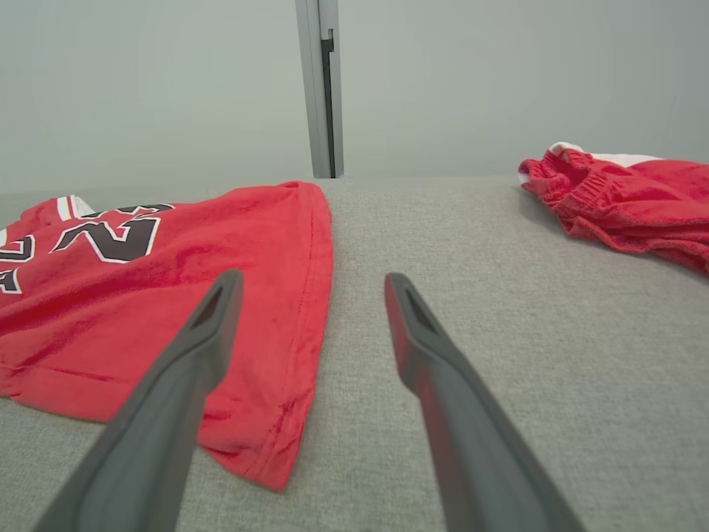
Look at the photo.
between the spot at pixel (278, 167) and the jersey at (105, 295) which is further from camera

The spot at pixel (278, 167)

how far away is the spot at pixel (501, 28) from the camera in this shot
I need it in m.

Roughly 0.595 m

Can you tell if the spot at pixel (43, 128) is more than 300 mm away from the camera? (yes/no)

Yes

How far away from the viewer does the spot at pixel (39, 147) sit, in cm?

Roughly 74.9 cm

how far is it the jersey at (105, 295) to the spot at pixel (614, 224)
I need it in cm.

Roughly 37.1 cm

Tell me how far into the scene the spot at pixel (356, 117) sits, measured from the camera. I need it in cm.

Roughly 68.8 cm

